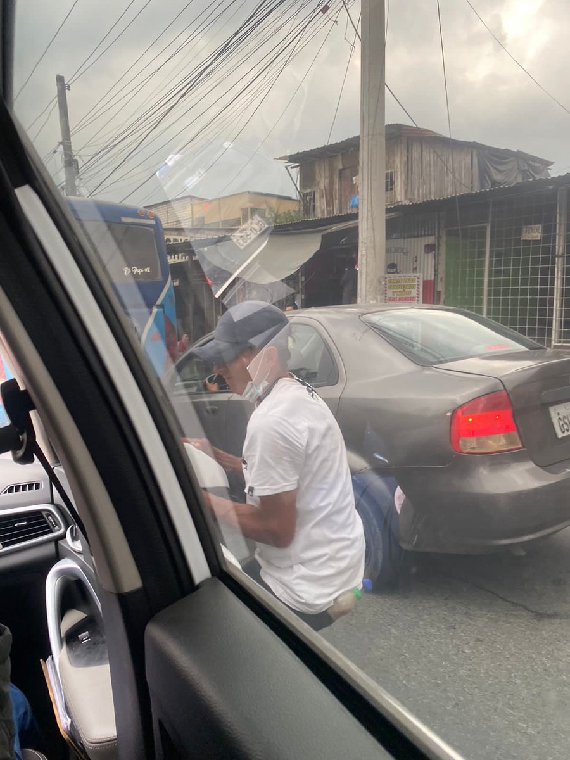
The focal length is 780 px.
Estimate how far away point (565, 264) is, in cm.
143.6
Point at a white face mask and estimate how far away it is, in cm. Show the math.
Position in the image: (252, 384)
Endpoints: (251, 403), (259, 352)
Size in pixels = √((259 − 251)² + (403 − 352)²) = 52 px
Actual size ≈ 13.7 cm
Depth = focal length × actual size / size in pixels = 780 × 13.7 / 52 = 205.5 cm
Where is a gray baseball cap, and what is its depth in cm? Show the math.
Position in the image: (242, 331)
Endpoints: (197, 356), (280, 310)
Size in pixels = √((280 − 197)² + (356 − 310)²) = 95 px
Actual size ≈ 24.6 cm
Depth = focal length × actual size / size in pixels = 780 × 24.6 / 95 = 202.0 cm
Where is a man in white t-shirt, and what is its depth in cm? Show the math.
Position in the image: (287, 472)
Endpoints: (244, 303), (328, 622)
Size in pixels = √((328 − 244)² + (622 − 303)²) = 330 px
Actual size ≈ 88.0 cm
Depth = focal length × actual size / size in pixels = 780 × 88.0 / 330 = 208.0 cm
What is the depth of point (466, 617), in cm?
172.9
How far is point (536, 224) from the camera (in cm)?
145.9
